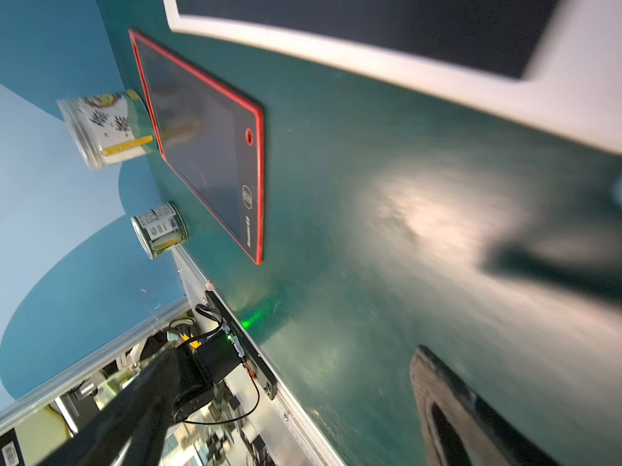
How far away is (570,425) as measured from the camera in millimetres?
109

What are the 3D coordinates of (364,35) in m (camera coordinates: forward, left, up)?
(0.098, -0.020, 0.069)

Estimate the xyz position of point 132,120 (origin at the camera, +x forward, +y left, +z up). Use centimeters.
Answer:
(30.0, 22.2, 13.1)

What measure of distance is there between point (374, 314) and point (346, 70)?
12.4 cm

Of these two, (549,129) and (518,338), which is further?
(518,338)

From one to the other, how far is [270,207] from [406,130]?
120 mm

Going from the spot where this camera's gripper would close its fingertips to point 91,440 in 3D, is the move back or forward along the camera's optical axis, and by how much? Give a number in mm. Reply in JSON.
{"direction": "back", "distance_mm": 38}

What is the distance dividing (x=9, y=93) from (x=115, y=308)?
0.455 meters

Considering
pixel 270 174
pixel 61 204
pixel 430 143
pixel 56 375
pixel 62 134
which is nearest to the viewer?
pixel 430 143

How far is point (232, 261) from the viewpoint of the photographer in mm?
316

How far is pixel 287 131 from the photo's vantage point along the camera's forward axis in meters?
0.151

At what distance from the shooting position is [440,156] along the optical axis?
0.326 ft

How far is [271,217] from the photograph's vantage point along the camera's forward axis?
20.5 cm

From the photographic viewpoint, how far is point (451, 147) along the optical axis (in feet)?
0.313

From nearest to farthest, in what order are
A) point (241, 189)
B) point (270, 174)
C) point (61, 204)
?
point (270, 174) < point (241, 189) < point (61, 204)

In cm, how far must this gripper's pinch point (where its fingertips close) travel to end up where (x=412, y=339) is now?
8.1

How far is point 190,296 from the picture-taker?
26.05 inches

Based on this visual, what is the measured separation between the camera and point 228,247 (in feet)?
1.008

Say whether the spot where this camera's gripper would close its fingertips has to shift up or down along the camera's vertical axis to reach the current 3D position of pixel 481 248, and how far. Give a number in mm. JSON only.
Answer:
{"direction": "up", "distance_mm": 41}

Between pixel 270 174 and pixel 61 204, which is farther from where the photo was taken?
pixel 61 204

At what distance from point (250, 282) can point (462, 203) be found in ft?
0.796

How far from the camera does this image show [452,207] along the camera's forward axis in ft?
0.341

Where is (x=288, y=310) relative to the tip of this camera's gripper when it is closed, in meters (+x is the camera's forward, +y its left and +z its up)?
(0.157, 0.015, -0.022)

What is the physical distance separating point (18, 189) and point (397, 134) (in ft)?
1.769

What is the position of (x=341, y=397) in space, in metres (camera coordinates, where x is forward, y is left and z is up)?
(0.246, -0.026, -0.138)

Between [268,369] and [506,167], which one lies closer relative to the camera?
[506,167]

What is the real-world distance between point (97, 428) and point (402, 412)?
7.04 inches
